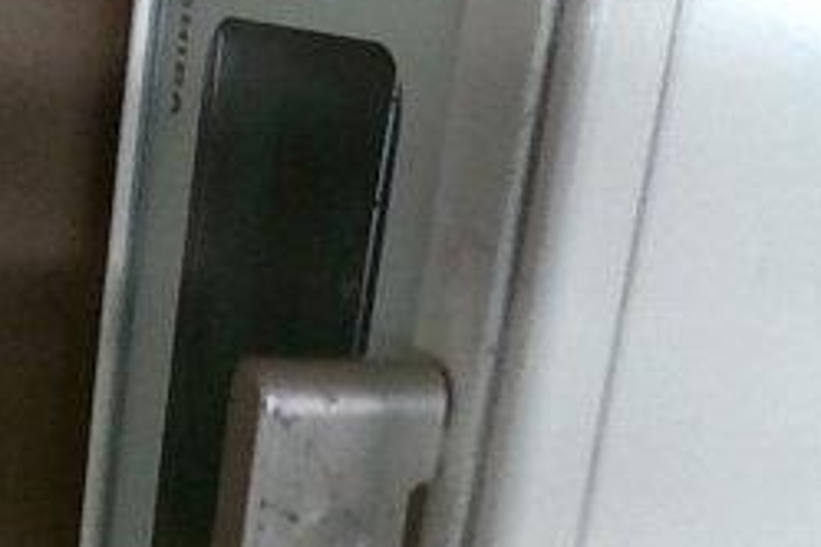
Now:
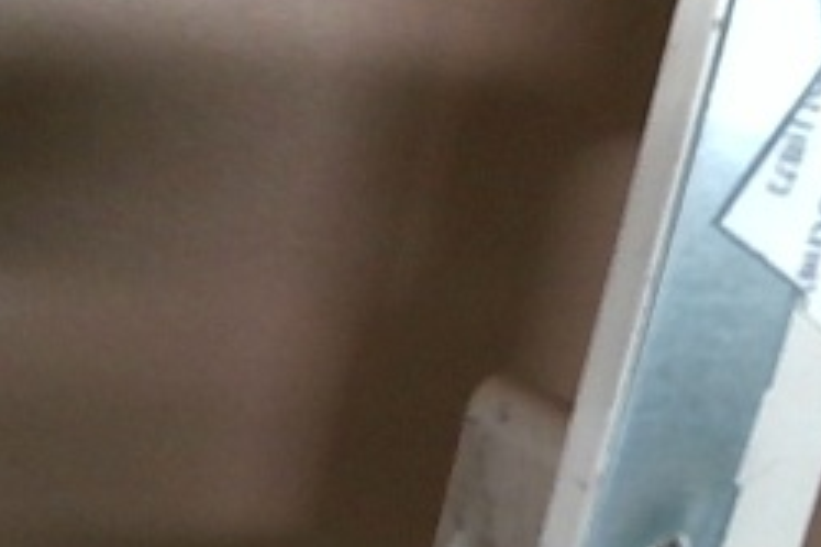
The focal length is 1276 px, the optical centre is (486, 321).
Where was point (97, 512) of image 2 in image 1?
out of view
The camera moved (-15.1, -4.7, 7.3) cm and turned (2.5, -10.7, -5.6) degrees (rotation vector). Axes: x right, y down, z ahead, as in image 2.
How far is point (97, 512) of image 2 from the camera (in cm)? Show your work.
In image 1: out of view, so can't triangulate
Depth: about 20.6 cm
